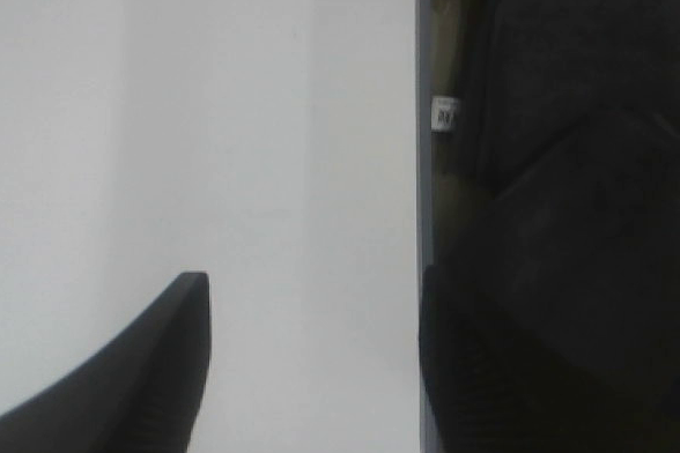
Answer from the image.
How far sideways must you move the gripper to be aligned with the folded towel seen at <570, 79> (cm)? 19 right
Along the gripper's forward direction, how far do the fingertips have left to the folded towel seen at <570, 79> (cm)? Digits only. 30
